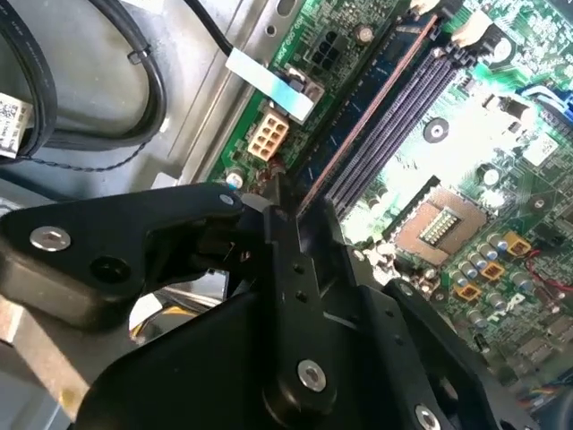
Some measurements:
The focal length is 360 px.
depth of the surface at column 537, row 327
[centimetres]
~23.2 centimetres.

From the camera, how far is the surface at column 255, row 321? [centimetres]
~7.9 centimetres.

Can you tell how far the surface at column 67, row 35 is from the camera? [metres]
~0.150 metres.

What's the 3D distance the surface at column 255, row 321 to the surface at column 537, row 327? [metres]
~0.237 metres.

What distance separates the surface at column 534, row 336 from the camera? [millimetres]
~234 millimetres.

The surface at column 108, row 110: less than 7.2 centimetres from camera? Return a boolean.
False

